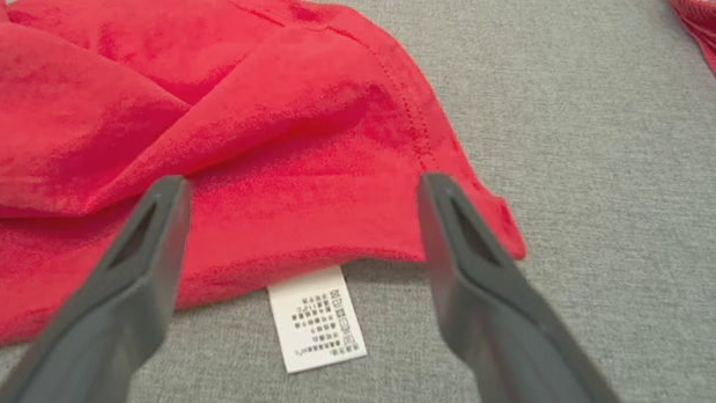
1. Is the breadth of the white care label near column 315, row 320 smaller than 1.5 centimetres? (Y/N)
N
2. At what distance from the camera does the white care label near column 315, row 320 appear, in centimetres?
roughly 18.5 centimetres
